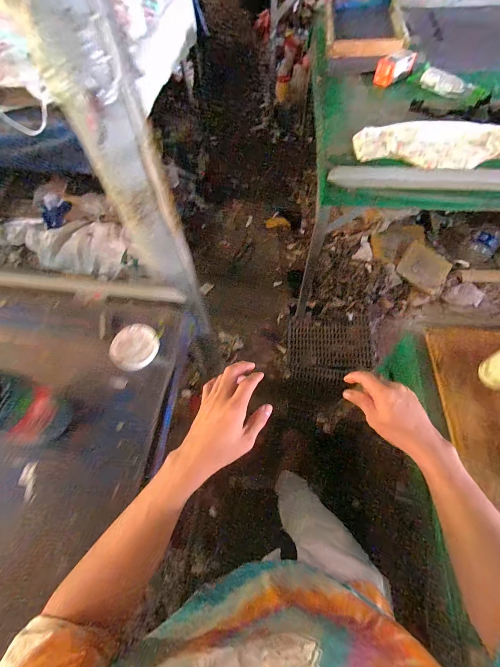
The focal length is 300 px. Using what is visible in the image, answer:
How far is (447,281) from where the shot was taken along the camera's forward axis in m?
1.671

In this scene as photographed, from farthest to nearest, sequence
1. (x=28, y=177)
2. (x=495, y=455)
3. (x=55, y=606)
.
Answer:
(x=28, y=177) → (x=495, y=455) → (x=55, y=606)

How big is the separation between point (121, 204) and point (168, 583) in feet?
4.026

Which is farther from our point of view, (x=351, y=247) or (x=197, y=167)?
(x=197, y=167)

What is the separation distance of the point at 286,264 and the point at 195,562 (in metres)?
1.578

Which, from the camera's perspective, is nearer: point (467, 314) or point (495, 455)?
point (495, 455)

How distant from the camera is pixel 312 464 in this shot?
4.320 feet

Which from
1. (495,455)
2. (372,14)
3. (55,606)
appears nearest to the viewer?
(55,606)

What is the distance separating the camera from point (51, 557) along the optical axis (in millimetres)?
492

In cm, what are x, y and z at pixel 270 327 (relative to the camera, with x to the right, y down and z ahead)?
(11.7, -3.3, 168.4)

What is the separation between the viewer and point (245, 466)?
4.358 ft

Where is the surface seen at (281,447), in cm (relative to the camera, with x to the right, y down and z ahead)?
(14.7, 52.7, 137.6)

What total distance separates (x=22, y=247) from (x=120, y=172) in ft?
5.999

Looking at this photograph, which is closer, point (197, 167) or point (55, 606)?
point (55, 606)

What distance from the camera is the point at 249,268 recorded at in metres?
1.931

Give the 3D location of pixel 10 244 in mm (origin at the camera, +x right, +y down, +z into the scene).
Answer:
(-1506, -561, 1874)

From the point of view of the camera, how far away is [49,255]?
1708 mm

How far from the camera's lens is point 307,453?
135.1 cm

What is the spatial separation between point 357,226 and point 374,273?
31.5cm

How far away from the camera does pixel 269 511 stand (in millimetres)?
1197

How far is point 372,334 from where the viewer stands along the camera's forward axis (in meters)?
1.572

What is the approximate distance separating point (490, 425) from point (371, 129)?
908 millimetres

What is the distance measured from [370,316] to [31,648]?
1676 millimetres
